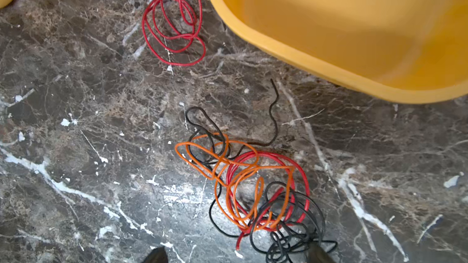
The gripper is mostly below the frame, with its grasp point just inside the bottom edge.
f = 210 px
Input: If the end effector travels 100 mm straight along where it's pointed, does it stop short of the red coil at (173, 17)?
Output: Yep.
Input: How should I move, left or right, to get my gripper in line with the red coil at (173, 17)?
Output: Left.
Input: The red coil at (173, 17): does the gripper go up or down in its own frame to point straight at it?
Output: Up.
